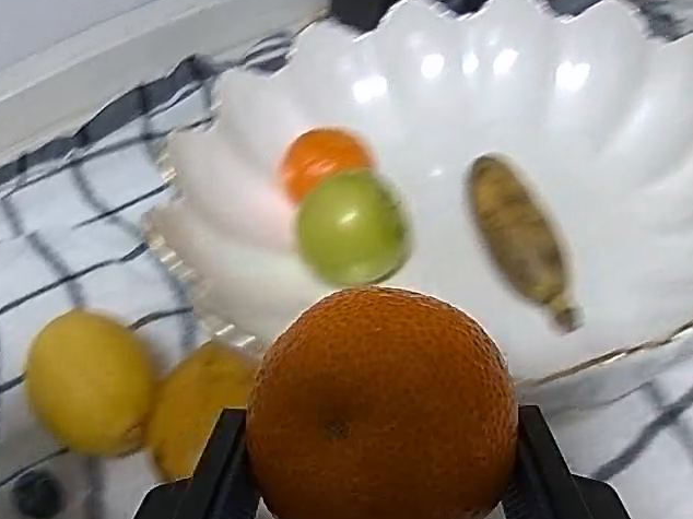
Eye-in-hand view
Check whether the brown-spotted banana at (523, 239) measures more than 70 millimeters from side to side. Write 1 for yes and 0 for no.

0

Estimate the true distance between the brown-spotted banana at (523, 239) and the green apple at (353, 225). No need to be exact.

Around 7 centimeters, point to point.

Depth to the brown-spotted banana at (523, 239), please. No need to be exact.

Its depth is about 27 centimeters.

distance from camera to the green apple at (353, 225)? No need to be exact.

Roughly 27 centimeters.

